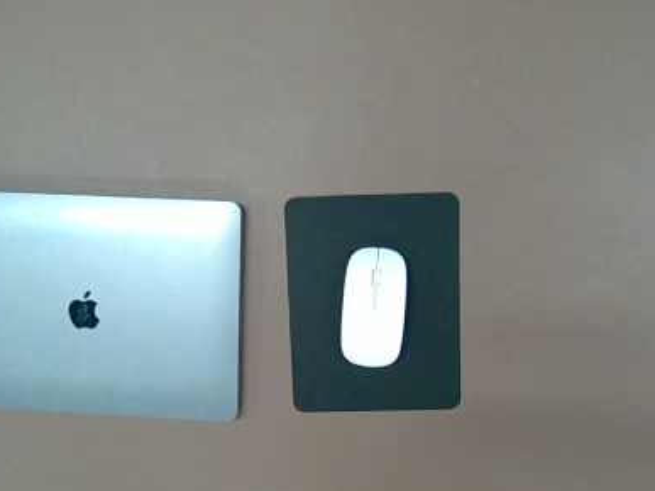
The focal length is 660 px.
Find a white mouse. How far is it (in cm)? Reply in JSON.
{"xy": [374, 290], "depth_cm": 61.0}
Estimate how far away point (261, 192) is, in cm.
61.9
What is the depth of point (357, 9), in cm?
59.2
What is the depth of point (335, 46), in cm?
59.8
